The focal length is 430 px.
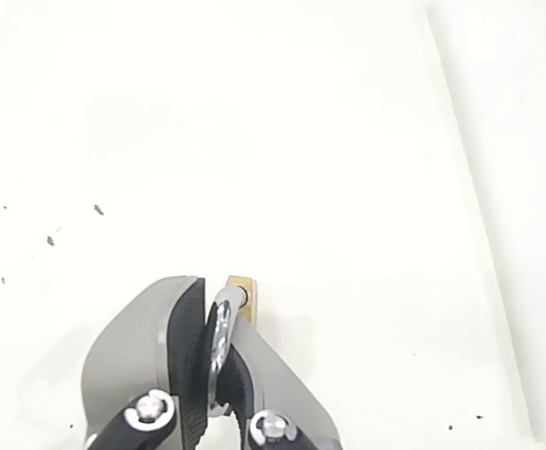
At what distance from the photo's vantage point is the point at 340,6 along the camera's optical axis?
20.6 centimetres

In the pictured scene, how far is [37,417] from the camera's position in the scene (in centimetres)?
15.9

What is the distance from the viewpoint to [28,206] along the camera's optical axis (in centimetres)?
17.3

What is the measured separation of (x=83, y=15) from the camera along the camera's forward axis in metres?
0.190

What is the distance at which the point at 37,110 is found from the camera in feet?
0.592

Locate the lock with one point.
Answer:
(245, 295)

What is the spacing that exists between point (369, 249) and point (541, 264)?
0.077m

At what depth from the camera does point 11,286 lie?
0.166 meters

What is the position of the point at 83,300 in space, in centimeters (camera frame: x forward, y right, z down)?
(17.0, -7.8, 3.0)

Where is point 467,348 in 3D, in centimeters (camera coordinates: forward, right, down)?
(18.9, 8.4, 5.3)

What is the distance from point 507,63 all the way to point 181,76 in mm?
141

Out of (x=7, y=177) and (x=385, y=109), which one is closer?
(x=7, y=177)

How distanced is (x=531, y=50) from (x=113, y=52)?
0.593 ft

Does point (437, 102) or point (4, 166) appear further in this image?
point (437, 102)

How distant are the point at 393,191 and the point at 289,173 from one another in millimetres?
45

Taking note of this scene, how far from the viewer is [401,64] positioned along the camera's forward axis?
0.206 meters

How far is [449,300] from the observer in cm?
19.1

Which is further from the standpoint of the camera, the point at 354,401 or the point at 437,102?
the point at 437,102
